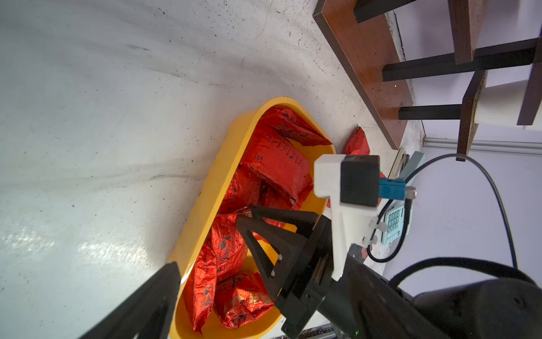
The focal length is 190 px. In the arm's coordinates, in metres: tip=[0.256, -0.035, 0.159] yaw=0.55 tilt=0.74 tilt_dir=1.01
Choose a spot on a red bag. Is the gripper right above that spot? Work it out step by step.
Red bag: pixel (243, 301)
Going straight down, the gripper lands at: (203, 219)
Offset right in the picture ≈ 0.048 m
Offset up in the picture ≈ -0.114 m
Picture right, in the arm's axes = (cos(yaw), sin(yaw)) = (cos(0.55), sin(0.55)) = (0.853, 0.523)
Picture up, in the arm's axes = (-sin(yaw), cos(yaw)) = (-0.523, 0.853)
Move = offset right × picture right + offset up × picture up = 0.048 × (0.853, 0.523) + (-0.114) × (-0.523, 0.853) = (0.101, -0.072) m
Goal = tip + move = (0.256, -0.035) + (0.101, -0.072) = (0.357, -0.107) m
Distance to move = √(0.101² + (-0.072)²) = 0.124 m
Lined up (within 0.02 m)? 0.124 ≥ 0.02, so no
